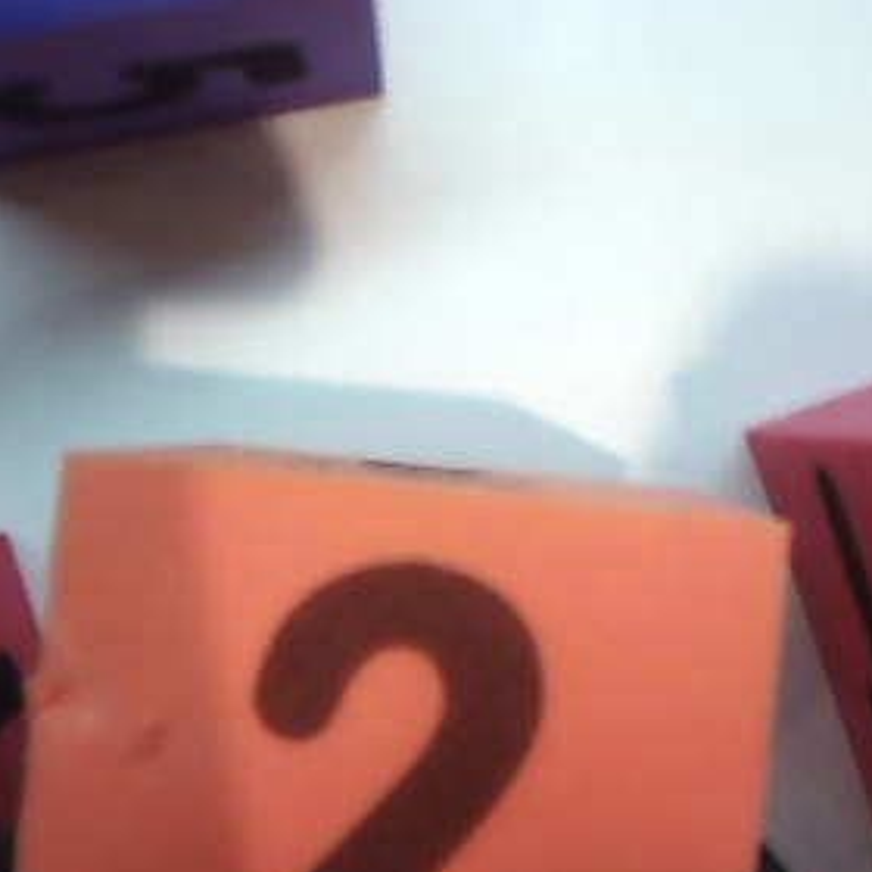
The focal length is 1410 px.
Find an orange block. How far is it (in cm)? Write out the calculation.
Position in the image: (400, 742)
Edges: (33, 750), (759, 812)
Apparent span = sqrt((759 - 33)^2 + (812 - 750)^2) = 729 px
True span: about 4.7 cm
Distance from the camera = focal length * true span / apparent span = 1410 * 4.7 / 729 = 9.1 cm
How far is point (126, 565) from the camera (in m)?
0.09
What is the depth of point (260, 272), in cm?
16.4
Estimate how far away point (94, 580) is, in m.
0.09
